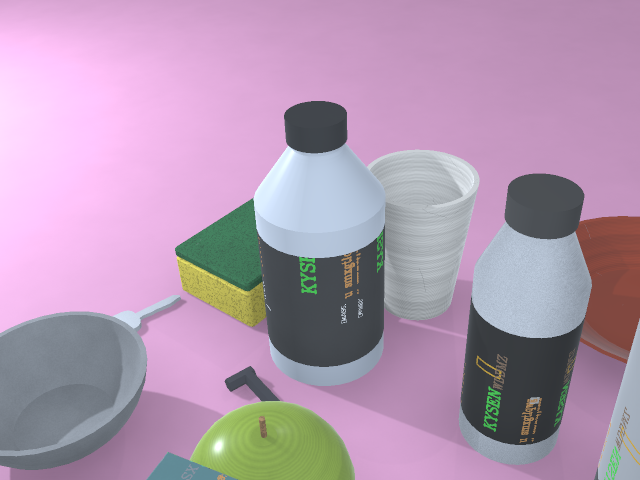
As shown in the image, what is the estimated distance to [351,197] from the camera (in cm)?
34.6

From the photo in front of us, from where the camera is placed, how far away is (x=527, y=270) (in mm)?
295

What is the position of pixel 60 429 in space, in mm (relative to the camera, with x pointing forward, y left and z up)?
(379, 136, -100)

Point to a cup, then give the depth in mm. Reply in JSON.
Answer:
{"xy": [424, 230], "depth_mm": 394}

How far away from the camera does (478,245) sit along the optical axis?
0.504 meters

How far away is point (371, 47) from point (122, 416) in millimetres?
588

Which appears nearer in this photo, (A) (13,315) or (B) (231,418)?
(B) (231,418)

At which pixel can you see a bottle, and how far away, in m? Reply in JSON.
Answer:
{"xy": [322, 251], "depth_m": 0.348}

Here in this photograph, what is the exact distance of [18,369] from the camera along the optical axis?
397mm

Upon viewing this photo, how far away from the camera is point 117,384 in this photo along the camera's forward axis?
39.7cm

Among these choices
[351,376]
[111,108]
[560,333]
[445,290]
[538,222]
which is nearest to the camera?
[538,222]

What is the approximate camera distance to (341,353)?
38.9cm

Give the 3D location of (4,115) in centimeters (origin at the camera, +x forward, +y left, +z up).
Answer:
(71.5, 31.3, 12.4)

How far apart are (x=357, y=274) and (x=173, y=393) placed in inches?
5.03

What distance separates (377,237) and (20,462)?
0.198m

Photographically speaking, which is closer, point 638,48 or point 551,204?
point 551,204

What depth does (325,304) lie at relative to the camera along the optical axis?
36.7 centimetres

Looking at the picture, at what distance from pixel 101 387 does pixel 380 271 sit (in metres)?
0.168

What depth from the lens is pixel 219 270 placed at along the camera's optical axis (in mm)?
435
